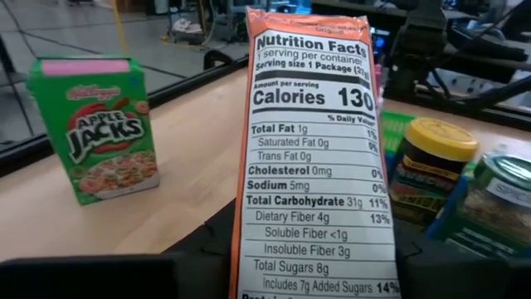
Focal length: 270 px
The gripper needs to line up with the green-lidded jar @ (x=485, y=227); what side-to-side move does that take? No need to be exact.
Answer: right 13 centimetres
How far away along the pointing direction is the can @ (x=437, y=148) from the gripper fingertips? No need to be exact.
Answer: 8 centimetres
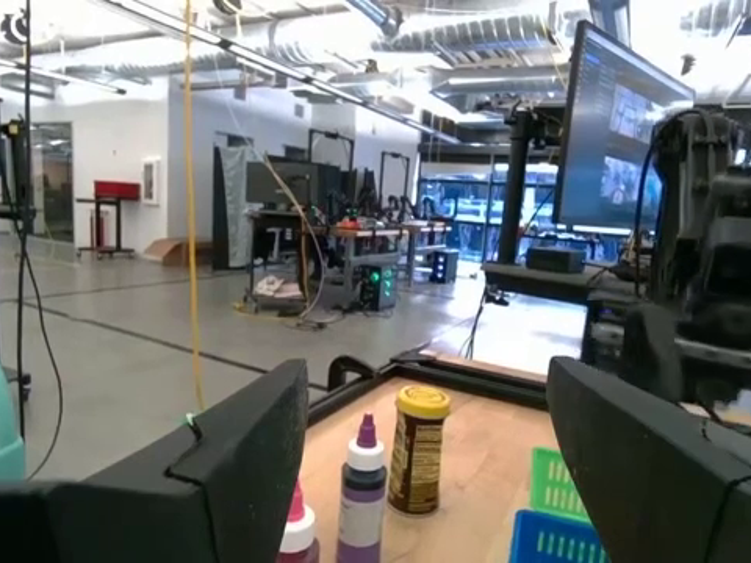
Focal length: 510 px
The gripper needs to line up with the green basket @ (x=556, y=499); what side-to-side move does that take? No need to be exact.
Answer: right 14 centimetres
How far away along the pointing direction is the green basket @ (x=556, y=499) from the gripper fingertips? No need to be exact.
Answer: 24 centimetres
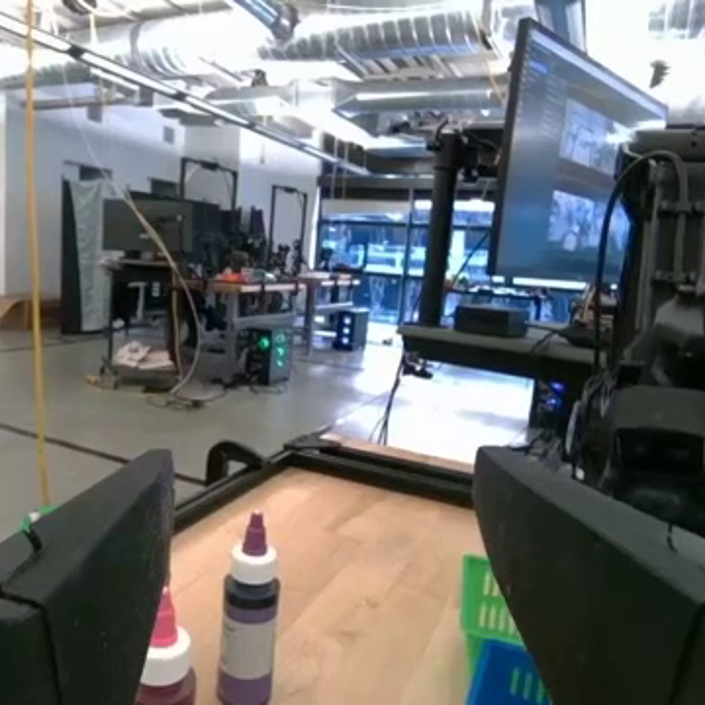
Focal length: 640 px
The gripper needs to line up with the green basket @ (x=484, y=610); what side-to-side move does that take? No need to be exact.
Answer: right 13 centimetres
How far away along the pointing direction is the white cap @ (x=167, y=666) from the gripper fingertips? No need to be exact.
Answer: 12 centimetres
